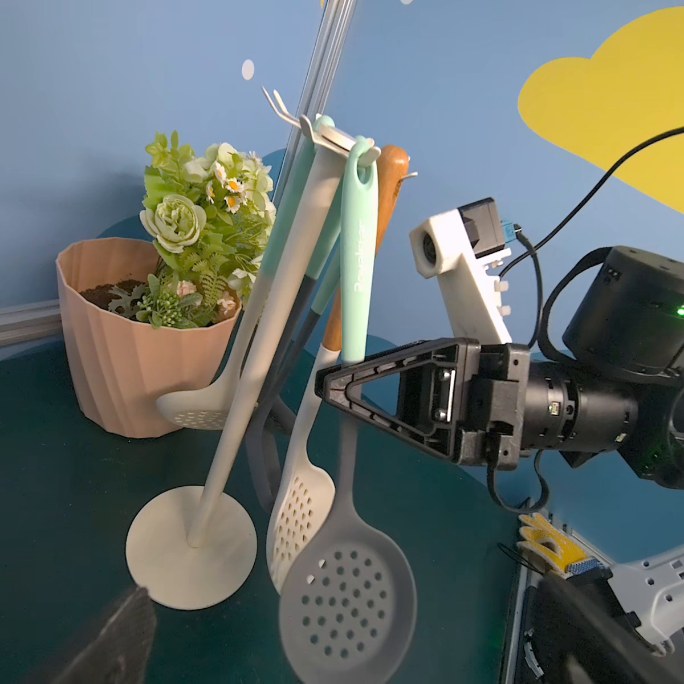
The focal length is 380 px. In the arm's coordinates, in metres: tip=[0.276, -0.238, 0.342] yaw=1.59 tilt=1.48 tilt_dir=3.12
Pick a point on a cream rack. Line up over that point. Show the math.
Cream rack: at (234, 431)
Going straight down, the gripper lands: below the picture
Offset right in the picture ≈ -0.034 m
Offset up in the picture ≈ 0.200 m
Picture right, in the arm's axes = (cos(yaw), sin(yaw)) = (cos(1.59), sin(1.59)) = (-0.019, 1.000)
Picture up, in the arm's axes = (-sin(yaw), cos(yaw)) = (-1.000, -0.019)
Move = offset right × picture right + offset up × picture up = -0.034 × (-0.019, 1.000) + 0.200 × (-1.000, -0.019) = (-0.199, -0.038) m
Target = tip + move = (0.276, -0.238) + (-0.199, -0.038) = (0.077, -0.276) m
Length of the move = √((-0.199)² + (-0.038)²) = 0.203 m
Lined up before moving (within 0.02 m)? 0.203 ≥ 0.02, so no
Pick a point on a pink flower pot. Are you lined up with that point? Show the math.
Pink flower pot: at (131, 361)
Going straight down, the gripper lands: below the picture
Offset right in the picture ≈ -0.157 m
Offset up in the picture ≈ 0.295 m
Picture right, in the arm's axes = (cos(yaw), sin(yaw)) = (cos(1.59), sin(1.59)) = (-0.019, 1.000)
Picture up, in the arm's axes = (-sin(yaw), cos(yaw)) = (-1.000, -0.019)
Move = offset right × picture right + offset up × picture up = -0.157 × (-0.019, 1.000) + 0.295 × (-1.000, -0.019) = (-0.292, -0.163) m
Target = tip + move = (0.276, -0.238) + (-0.292, -0.163) = (-0.016, -0.401) m
Length of the move = √((-0.292)² + (-0.163)²) = 0.334 m
Lined up (within 0.02 m)? 0.334 ≥ 0.02, so no
